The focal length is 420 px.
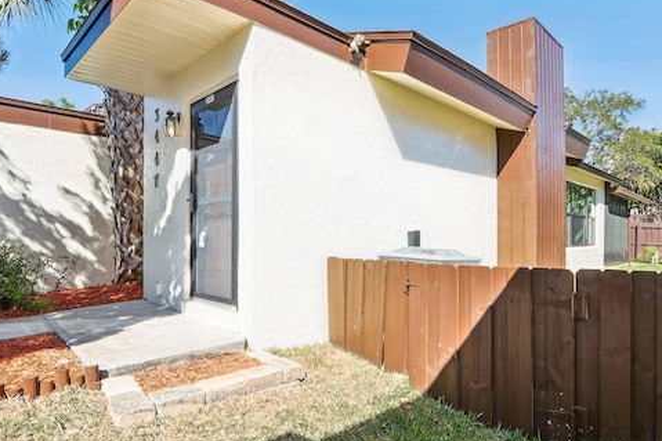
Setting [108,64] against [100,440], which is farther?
[108,64]

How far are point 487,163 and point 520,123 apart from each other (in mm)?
839

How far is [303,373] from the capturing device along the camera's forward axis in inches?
128

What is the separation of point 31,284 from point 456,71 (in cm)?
652

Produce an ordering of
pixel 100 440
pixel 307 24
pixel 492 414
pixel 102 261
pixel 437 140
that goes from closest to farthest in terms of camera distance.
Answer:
pixel 100 440
pixel 492 414
pixel 307 24
pixel 437 140
pixel 102 261

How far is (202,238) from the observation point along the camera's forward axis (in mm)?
4889

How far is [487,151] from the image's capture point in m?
7.32

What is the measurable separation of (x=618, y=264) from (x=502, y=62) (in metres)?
11.5

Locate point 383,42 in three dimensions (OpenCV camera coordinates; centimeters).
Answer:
(61, -205, 488)

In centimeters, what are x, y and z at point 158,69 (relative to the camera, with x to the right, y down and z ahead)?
(-215, -187, 526)

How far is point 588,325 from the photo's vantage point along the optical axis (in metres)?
2.38

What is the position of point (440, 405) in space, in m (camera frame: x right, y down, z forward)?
(0.78, 1.33, 2.95)

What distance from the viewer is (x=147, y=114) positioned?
6.23 meters

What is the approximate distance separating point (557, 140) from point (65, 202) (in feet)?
30.3

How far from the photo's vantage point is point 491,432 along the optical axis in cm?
259

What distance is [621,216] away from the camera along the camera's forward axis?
16.7 metres

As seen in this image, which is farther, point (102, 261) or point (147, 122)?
point (102, 261)

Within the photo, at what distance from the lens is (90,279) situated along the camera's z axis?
25.2ft

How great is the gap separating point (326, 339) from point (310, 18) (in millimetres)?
3315

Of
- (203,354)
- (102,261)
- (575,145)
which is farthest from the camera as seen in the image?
(575,145)

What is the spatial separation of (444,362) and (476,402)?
35cm

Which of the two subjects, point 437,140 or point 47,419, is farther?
point 437,140

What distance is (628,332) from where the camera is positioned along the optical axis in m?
2.23
